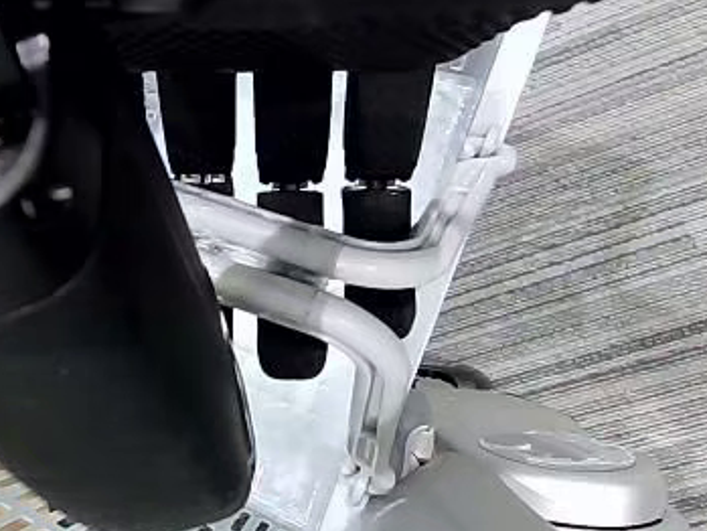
Compare the spot at pixel (152,343) with the spot at pixel (620,112): which one is closer to the camera?
spot at pixel (152,343)

So how far away from us is the spot at pixel (171,278) in this picture (meters)? Number only.
0.066

Which is at less depth: the spot at pixel (389,396) or the spot at pixel (296,286)?
spot at pixel (296,286)

How much is the distance from the spot at pixel (29,163) to the spot at pixel (389,396) (meters)? Number only.
0.093

what depth is the spot at pixel (649,294) at
[meters] Number only.
0.630

depth from camera for the spot at pixel (29,163)
[meters] Number only.
0.048

Not the pixel distance, the real one: how far is the spot at pixel (296,286) from the spot at pixel (152,343) (meters)? Number only.
0.039

